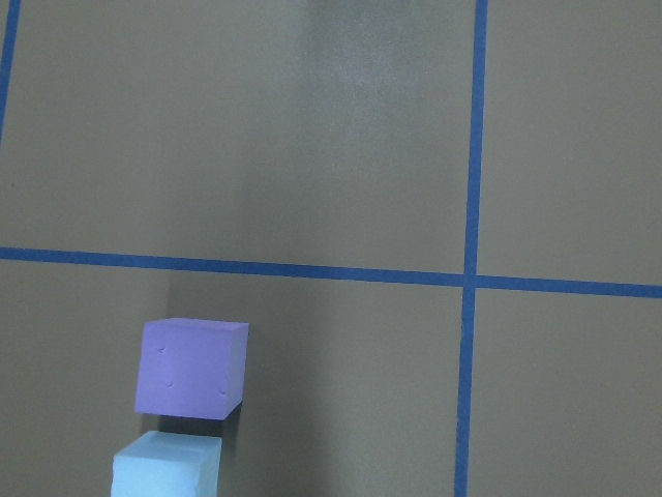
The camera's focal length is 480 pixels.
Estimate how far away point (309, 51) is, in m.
0.40
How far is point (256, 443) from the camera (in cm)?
37.5
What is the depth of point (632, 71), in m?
0.39
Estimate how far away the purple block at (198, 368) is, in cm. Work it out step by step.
Physical span ~ 7.5 cm
Edges: (139, 363), (243, 372)
Apparent span = sqrt((243 - 139)**2 + (372 - 363)**2) = 104 px
Depth = focal length * physical span / apparent span = 480 * 7.5 / 104 = 34.6 cm
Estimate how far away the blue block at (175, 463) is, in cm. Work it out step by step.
Physical span ~ 7.5 cm
Edges: (113, 463), (218, 463)
Apparent span = 218 - 113 = 105 px
Depth = focal length * physical span / apparent span = 480 * 7.5 / 105 = 34.3 cm
